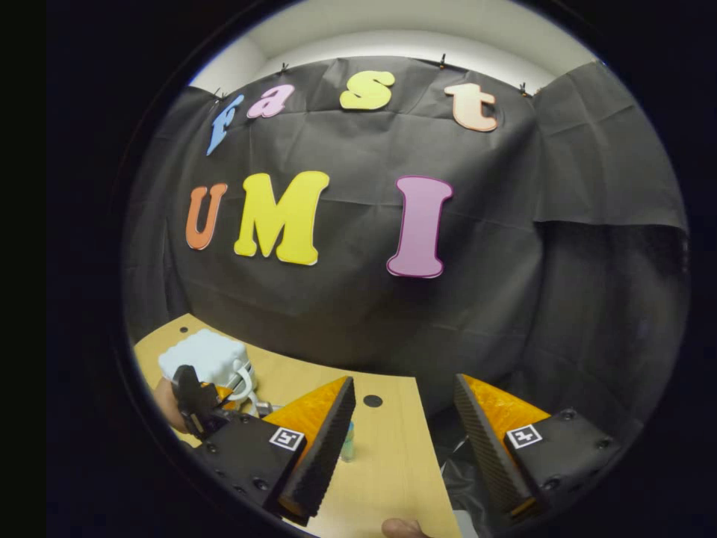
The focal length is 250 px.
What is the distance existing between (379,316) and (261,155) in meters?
0.80

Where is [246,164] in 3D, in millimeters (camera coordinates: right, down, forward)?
(-453, -461, 806)

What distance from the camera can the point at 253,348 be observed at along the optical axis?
870mm

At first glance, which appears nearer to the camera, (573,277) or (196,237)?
(573,277)

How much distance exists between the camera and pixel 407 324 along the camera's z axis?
2.530 ft

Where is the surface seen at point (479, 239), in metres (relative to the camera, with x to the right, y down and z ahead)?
(0.388, -0.118, 0.729)

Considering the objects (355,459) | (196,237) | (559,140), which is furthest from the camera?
(196,237)

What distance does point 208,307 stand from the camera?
2.930 feet

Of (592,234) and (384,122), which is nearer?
(592,234)

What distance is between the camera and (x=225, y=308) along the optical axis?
0.88 metres

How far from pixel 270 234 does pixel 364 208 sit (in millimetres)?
327

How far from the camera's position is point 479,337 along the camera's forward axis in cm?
74.8

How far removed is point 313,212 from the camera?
0.77 metres

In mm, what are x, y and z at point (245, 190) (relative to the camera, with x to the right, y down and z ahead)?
(-432, -336, 807)

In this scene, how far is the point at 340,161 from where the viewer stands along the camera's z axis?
0.74 metres

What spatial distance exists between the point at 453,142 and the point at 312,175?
488 millimetres

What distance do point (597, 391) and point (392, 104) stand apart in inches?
50.73

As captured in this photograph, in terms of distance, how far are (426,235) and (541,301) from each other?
51.7 cm

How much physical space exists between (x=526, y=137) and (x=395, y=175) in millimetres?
600

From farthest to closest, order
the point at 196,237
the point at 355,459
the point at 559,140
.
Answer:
the point at 196,237
the point at 559,140
the point at 355,459

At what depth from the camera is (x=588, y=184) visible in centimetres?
48.1

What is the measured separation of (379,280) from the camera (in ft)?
2.49

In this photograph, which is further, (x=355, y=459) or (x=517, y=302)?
(x=517, y=302)
